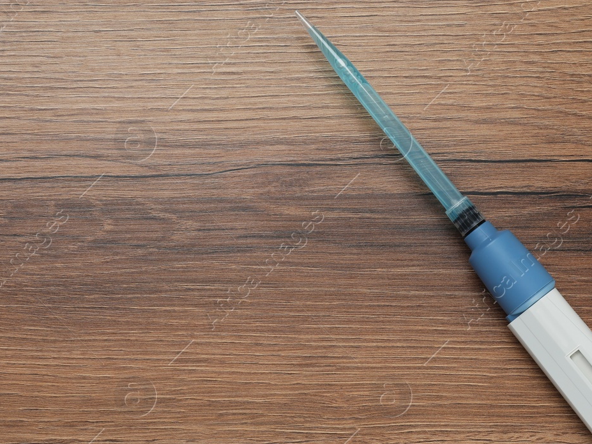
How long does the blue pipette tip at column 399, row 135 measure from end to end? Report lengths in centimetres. 8.7cm
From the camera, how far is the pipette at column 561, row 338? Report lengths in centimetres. 22.0cm
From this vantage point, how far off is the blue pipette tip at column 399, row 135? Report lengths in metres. 0.231m
